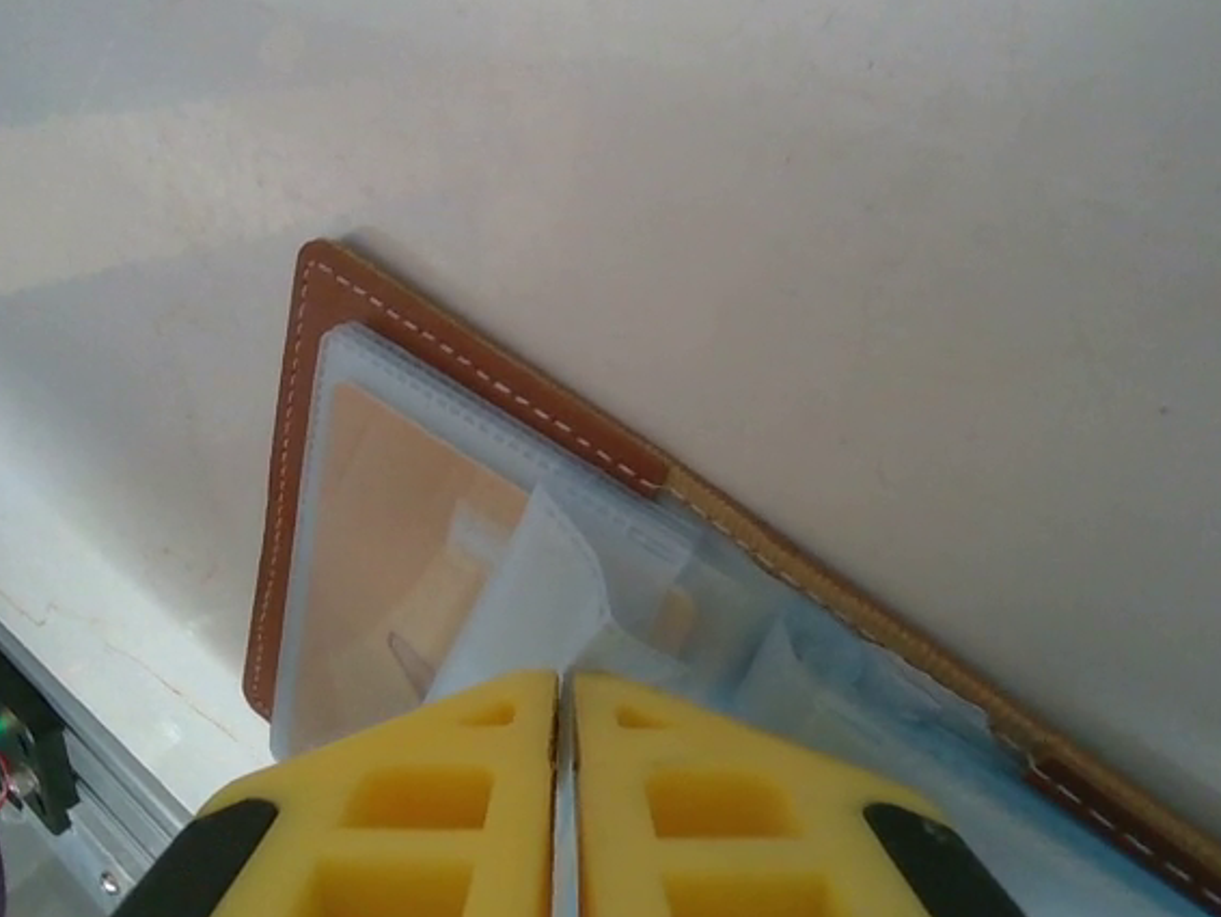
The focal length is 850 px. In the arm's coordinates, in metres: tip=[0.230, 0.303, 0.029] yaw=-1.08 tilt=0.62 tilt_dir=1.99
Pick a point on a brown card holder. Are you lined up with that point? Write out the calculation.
Brown card holder: at (339, 288)
Going straight down, the gripper lands at: (604, 670)
Gap right in the picture ≈ -0.046 m
Gap up in the picture ≈ 0.037 m
Picture right, in the arm's axes = (cos(yaw), sin(yaw)) = (cos(-1.08), sin(-1.08)) = (0.471, -0.882)
Picture up, in the arm's axes = (-sin(yaw), cos(yaw)) = (0.882, 0.471)
Move = gap right × picture right + gap up × picture up = -0.046 × (0.471, -0.882) + 0.037 × (0.882, 0.471) = (0.011, 0.058) m
New position = tip + move = (0.230, 0.303) + (0.011, 0.058) = (0.241, 0.361) m
Length of the move = √(0.011² + 0.058²) = 0.059 m
Lined up (within 0.02 m)? 0.059 ≥ 0.02, so no
